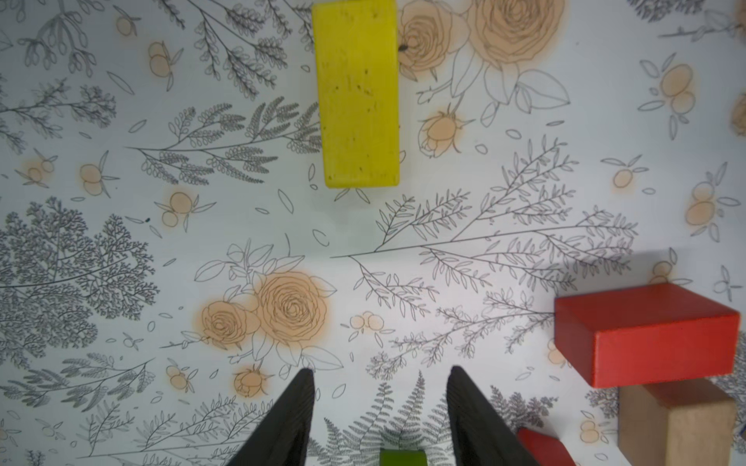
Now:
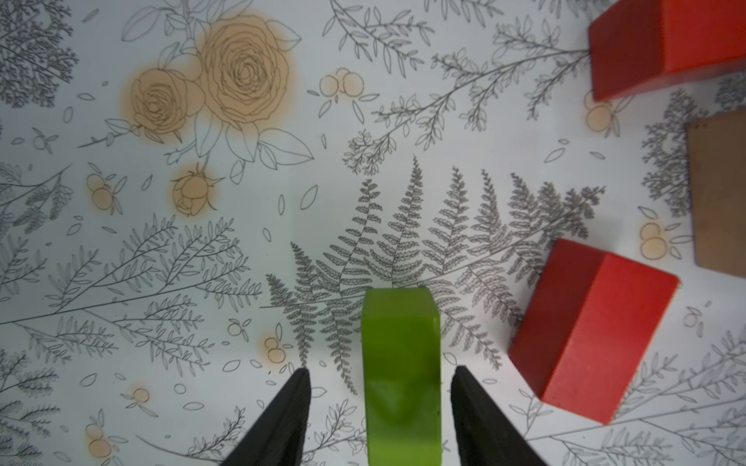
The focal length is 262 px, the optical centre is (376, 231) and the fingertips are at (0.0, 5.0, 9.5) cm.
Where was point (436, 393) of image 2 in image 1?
out of view
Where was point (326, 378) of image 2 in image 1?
out of view
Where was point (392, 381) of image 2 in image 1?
out of view
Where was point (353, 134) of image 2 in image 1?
[374, 353]
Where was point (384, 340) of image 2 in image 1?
out of view
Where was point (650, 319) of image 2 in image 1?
out of view
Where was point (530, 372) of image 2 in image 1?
out of view
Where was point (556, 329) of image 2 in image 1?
out of view
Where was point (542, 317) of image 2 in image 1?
out of view
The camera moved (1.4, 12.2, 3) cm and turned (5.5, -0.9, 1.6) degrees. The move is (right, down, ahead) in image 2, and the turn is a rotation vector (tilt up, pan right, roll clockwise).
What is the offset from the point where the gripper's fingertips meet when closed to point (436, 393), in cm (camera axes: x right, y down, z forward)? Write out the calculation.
In image 1: out of view, so can't triangulate
Depth by eye ≈ 9.6 cm
Right of the camera ≈ 2.2 cm
Down from the camera ≈ 5.6 cm
Offset = (right, down, depth) − fingertips = (2.2, 5.6, 9.6) − (0.0, 5.0, 9.5) = (2.2, 0.6, 0.1) cm
Is that point where the fingertips would close? maybe
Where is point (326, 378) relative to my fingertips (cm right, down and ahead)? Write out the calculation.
In image 1: out of view, so can't triangulate
Depth by eye ≈ 13.4 cm
Right of the camera ≈ -2.6 cm
Down from the camera ≈ 7.1 cm
Offset = (right, down, depth) − fingertips = (-2.6, 7.1, 13.4) − (0.0, 5.0, 9.5) = (-2.6, 2.1, 3.9) cm
Is that point where the fingertips would close? no
